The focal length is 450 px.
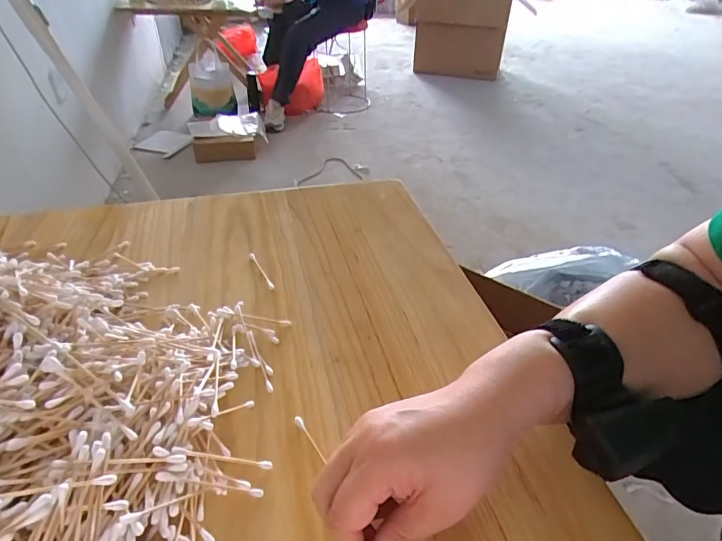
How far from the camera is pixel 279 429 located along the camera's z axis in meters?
0.36

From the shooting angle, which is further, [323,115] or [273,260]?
[323,115]

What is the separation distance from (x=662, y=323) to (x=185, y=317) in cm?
39.2

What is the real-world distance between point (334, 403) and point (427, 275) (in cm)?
19.3

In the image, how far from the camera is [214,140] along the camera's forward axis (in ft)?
5.66

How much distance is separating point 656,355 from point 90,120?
1179mm

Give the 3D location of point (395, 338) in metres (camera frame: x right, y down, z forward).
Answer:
(0.033, 0.065, 0.434)

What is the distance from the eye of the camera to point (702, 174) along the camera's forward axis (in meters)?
1.79

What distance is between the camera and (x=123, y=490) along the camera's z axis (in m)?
0.27

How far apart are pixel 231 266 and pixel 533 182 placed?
5.015 feet

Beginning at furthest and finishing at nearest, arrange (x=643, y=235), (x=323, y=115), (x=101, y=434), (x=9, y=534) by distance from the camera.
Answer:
(x=323, y=115) → (x=643, y=235) → (x=101, y=434) → (x=9, y=534)

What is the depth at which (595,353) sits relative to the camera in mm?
290

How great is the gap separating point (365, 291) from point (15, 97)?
38.83 inches

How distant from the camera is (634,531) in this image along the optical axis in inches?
11.44

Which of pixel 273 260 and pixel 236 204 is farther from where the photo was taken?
pixel 236 204

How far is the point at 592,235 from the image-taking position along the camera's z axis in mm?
1448

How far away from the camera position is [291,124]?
2.05 m

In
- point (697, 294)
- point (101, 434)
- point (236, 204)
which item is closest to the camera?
point (101, 434)

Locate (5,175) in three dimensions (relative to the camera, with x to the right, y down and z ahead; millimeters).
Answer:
(-843, -225, 1076)

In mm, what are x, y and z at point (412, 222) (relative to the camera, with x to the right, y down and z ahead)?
(67, -63, 595)

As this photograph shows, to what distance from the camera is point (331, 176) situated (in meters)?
1.82

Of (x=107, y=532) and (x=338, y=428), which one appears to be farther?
(x=338, y=428)

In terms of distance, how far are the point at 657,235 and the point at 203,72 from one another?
1.80 metres
